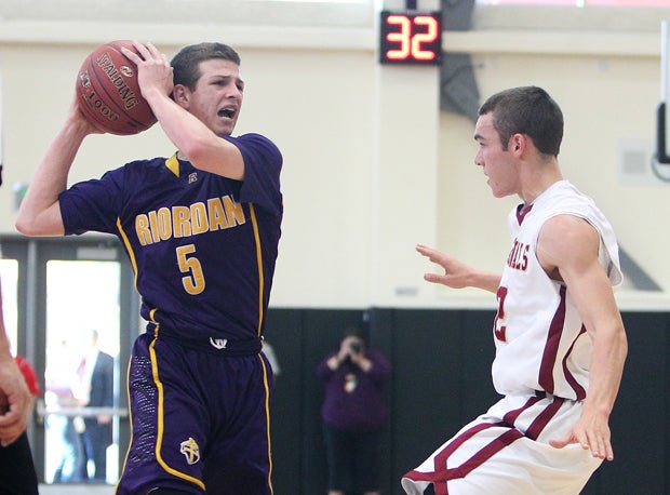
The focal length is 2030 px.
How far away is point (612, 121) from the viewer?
1942 centimetres

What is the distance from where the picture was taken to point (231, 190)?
6.58 metres

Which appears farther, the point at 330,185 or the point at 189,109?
the point at 330,185

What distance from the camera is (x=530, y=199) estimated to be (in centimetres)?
670

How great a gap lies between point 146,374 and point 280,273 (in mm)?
12778

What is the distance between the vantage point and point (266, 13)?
19.6m

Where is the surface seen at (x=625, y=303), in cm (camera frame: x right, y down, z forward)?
(271, 52, 1900)

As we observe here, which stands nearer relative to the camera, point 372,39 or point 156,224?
point 156,224

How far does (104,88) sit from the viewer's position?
22.5ft

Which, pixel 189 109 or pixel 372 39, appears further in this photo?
pixel 372 39

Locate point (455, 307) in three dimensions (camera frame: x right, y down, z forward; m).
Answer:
(1.11, 0.55, 18.70)

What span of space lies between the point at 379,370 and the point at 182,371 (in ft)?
36.9

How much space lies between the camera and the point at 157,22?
19281mm

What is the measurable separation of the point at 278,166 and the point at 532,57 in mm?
12968

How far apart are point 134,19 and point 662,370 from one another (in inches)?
234

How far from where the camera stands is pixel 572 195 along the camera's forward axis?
6.31m

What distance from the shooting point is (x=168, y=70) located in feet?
21.9

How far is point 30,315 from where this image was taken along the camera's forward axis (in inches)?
754

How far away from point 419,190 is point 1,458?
1324cm

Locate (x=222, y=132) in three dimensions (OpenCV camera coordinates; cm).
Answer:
(-38, -38, 679)

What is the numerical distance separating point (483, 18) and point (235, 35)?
244cm
